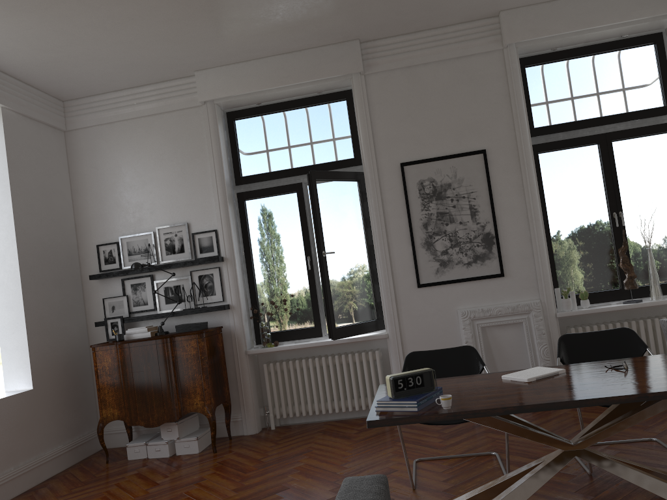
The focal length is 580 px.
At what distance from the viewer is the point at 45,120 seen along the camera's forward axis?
20.6 feet

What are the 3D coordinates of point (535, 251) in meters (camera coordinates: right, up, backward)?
(2.04, 0.11, -5.83)

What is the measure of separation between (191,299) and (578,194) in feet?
14.0

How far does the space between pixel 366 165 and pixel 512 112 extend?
158 cm

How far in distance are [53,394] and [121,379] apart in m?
0.73

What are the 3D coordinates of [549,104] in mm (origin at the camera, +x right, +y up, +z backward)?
(2297, 1683, -6142)

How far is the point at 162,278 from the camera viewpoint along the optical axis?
21.2ft

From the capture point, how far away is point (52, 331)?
596 cm

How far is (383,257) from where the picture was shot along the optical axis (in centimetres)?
606

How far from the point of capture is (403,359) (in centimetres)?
603

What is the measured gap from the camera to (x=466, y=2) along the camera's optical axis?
5.54 metres

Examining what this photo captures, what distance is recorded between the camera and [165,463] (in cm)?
556

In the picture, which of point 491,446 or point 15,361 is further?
point 15,361

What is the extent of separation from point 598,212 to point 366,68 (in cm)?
287

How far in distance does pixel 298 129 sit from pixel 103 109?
7.33 feet

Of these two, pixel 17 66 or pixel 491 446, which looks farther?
pixel 17 66

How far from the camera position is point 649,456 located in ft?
13.3

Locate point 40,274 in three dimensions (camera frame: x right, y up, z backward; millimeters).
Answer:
(-2992, -121, -5901)

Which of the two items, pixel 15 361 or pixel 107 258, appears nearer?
pixel 15 361

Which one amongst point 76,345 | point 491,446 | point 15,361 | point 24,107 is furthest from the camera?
point 76,345

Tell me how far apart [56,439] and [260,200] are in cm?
325

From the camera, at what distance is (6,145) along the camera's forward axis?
566 centimetres

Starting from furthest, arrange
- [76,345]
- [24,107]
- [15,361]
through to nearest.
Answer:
[76,345] > [24,107] > [15,361]
